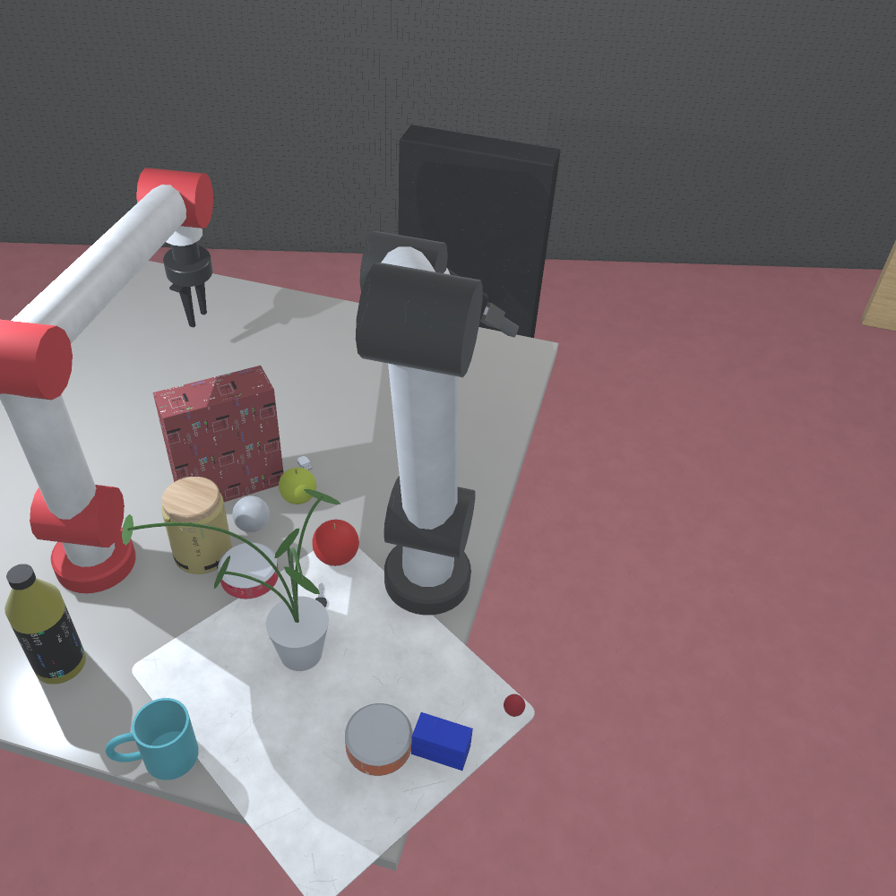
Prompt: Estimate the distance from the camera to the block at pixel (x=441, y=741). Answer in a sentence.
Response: It's about 108.9cm away.

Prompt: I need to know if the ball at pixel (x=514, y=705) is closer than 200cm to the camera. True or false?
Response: true

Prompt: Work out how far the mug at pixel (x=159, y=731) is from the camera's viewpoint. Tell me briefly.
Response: Roughly 111.6cm from the viewpoint.

